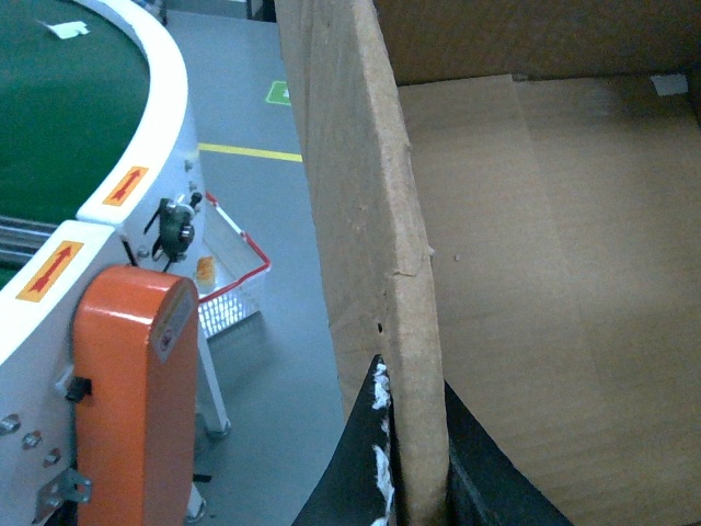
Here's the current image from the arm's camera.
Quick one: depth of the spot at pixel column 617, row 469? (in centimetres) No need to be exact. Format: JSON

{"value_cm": 26}

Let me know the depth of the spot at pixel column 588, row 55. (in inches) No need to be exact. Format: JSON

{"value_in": 12}

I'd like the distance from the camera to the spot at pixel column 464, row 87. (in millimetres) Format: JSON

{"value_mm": 308}

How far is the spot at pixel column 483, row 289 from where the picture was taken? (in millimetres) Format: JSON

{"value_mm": 275}

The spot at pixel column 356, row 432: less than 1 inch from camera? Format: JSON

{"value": false}

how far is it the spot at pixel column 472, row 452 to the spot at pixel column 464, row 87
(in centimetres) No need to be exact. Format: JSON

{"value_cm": 29}

